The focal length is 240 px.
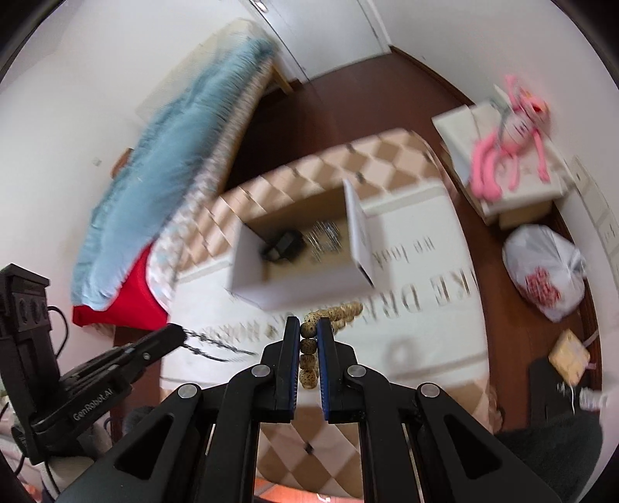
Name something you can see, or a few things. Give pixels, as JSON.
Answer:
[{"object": "pink plush toy", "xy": [511, 128]}]

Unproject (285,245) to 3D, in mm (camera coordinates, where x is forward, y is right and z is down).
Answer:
(342, -31, -25)

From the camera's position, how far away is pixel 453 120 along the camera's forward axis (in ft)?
1.96

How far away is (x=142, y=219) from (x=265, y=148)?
1.17 m

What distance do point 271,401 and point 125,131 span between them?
312.9 centimetres

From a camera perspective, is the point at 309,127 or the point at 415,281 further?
the point at 309,127

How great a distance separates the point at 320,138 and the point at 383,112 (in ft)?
1.32

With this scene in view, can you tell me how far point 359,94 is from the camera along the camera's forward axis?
4.293ft

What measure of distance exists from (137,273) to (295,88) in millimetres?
2182

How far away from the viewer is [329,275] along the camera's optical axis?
0.25m

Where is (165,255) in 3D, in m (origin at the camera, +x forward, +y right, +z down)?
(0.562, -0.384, -0.022)

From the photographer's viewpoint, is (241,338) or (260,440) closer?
(260,440)

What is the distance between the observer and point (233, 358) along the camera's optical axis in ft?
1.13

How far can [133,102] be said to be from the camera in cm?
160.6

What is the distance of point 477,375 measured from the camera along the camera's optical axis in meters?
0.18

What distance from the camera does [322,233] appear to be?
35.8 centimetres

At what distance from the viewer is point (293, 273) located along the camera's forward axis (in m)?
0.35

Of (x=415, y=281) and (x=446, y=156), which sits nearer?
(x=415, y=281)
